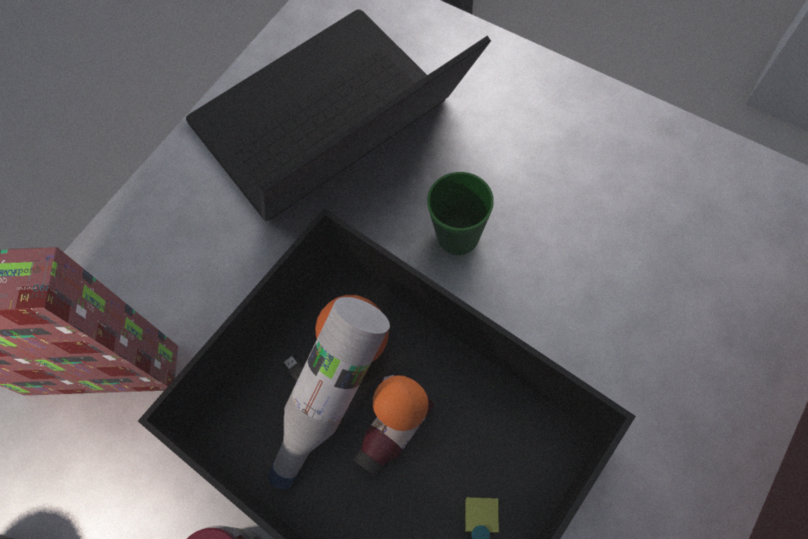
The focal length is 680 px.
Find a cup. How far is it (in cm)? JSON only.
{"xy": [459, 210], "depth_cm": 88.0}
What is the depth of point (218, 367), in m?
0.765
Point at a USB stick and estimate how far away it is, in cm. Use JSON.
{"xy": [294, 368], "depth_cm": 81.5}
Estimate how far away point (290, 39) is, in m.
1.031
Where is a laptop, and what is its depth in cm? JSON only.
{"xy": [320, 109], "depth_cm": 96.3}
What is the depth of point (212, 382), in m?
0.774
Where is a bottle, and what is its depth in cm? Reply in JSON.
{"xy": [327, 383], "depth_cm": 67.6}
